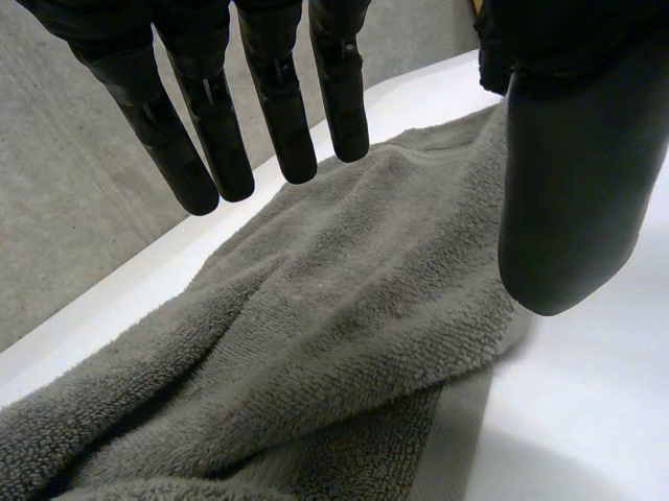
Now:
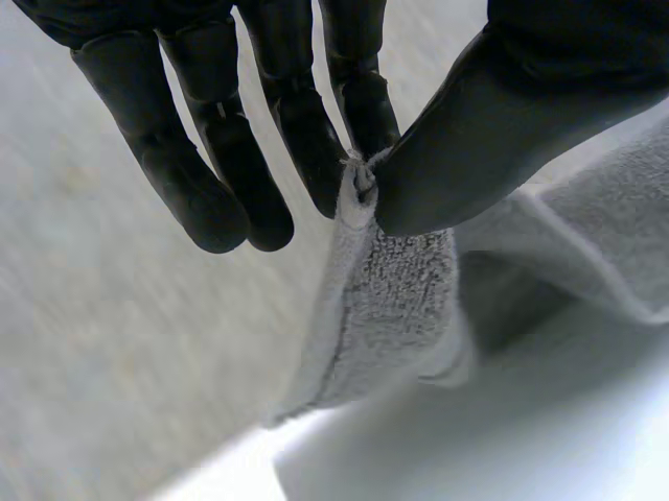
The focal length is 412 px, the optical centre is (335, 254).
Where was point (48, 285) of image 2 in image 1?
out of view
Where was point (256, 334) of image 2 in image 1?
[8, 237]
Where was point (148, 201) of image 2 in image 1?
out of view
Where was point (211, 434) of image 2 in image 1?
out of view
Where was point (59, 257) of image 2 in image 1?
out of view
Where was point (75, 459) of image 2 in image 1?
out of view
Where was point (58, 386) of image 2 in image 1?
out of view
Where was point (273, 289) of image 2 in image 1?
[20, 191]
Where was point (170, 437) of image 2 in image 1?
out of view
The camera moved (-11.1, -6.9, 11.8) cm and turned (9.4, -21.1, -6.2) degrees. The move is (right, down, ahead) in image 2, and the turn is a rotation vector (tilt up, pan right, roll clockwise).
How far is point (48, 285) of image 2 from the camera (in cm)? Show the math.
Same point in image 1: out of view, so can't triangulate
Estimated depth ≈ 48.9 cm
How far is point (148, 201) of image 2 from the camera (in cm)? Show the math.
Same point in image 1: out of view, so can't triangulate
Estimated depth ≈ 52.9 cm
